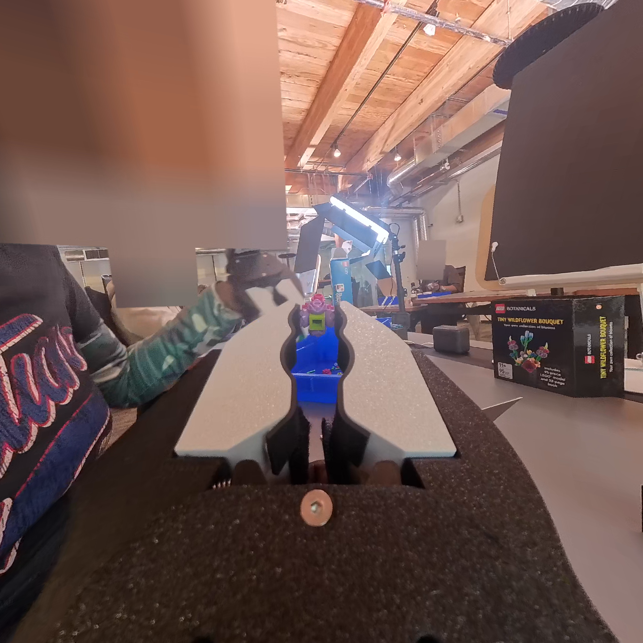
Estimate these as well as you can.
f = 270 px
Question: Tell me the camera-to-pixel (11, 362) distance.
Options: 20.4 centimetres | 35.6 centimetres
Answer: 20.4 centimetres

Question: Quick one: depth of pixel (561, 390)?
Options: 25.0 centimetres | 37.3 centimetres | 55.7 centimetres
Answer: 37.3 centimetres

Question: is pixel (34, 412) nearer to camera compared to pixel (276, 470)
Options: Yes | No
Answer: No

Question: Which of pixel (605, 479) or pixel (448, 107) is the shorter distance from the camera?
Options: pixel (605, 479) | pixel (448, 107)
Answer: pixel (605, 479)

